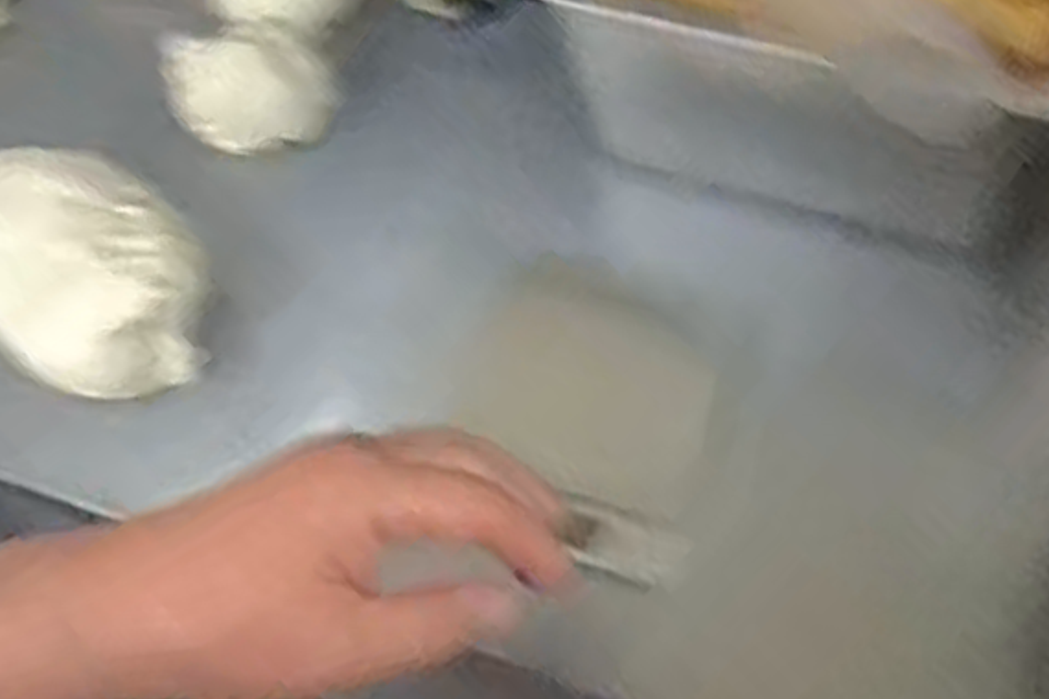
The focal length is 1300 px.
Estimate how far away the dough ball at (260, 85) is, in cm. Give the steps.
Edges: (165, 93), (339, 93)
True size ≈ 8.6 cm
Size in the image = 339 − 165 = 174 px
Depth = focal length × true size / size in the image = 1300 × 8.6 / 174 = 64.3 cm
